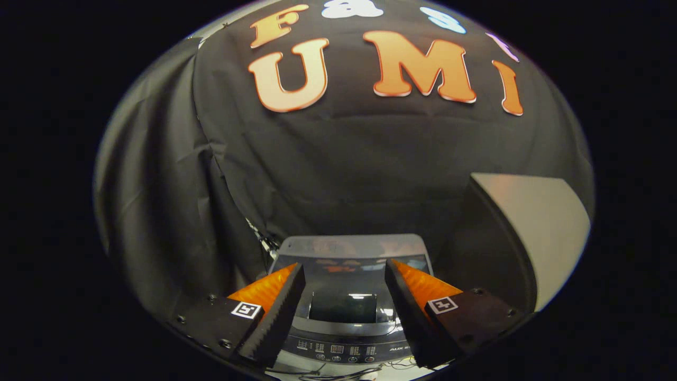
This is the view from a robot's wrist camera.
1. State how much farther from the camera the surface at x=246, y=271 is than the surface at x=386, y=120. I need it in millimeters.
It's 308 millimeters deeper.
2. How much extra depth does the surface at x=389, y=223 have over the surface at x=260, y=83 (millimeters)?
About 279 millimeters.
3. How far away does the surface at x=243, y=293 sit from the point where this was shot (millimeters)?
Maybe 80 millimeters.
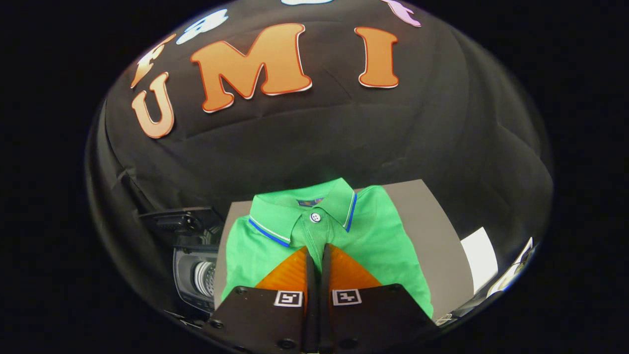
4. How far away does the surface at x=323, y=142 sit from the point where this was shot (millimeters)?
Maybe 550 millimeters.
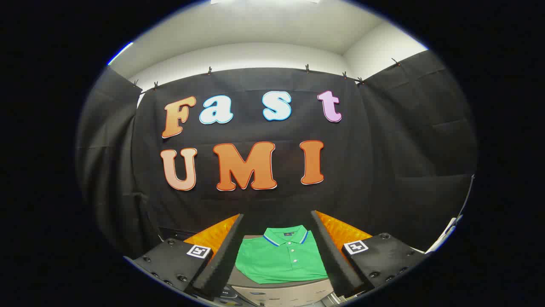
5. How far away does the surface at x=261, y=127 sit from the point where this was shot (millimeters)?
Maybe 789 millimeters.
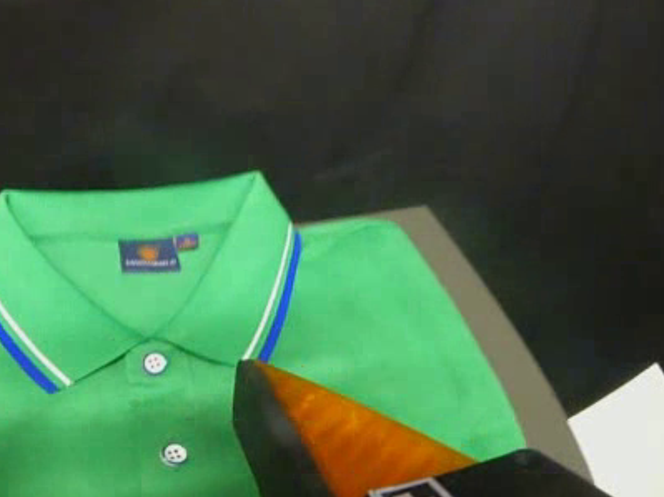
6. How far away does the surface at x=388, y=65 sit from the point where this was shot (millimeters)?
Maybe 615 millimeters.
